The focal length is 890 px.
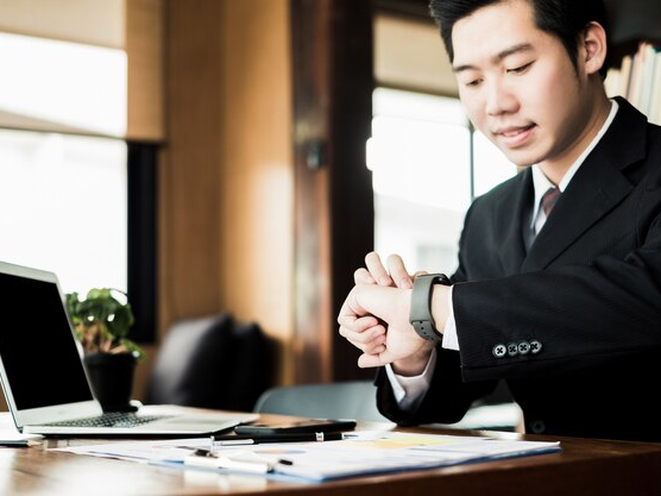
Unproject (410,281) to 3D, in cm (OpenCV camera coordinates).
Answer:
(12, 5, 134)

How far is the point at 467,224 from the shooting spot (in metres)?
1.87

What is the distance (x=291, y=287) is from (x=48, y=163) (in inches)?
51.4

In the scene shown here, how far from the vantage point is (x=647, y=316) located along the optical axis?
1.16 metres

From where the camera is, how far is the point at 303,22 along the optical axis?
154 inches

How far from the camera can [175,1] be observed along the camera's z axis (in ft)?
14.7

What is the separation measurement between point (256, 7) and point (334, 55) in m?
0.77

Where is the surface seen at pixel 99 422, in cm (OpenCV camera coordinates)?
(-40, 30, 154)

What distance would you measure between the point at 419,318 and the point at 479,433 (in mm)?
194

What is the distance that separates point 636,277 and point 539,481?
40 centimetres

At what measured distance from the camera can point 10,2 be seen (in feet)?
13.3

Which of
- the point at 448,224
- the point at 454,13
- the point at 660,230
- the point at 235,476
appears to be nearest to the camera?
the point at 235,476

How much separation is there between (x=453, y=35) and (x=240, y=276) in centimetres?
293

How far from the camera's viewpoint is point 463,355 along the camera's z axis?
1.18 metres

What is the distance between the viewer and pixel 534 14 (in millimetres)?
1486

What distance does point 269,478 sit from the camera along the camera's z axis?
2.69 feet

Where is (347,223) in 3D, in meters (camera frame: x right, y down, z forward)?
(0.07, -0.10, 3.73)

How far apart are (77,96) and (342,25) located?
1.34 metres

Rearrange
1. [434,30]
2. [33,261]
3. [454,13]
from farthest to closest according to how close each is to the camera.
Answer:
1. [434,30]
2. [33,261]
3. [454,13]

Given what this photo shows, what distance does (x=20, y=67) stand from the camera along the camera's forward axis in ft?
13.5

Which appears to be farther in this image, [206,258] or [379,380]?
[206,258]

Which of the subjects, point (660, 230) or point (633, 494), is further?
point (660, 230)

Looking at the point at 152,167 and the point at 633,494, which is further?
the point at 152,167
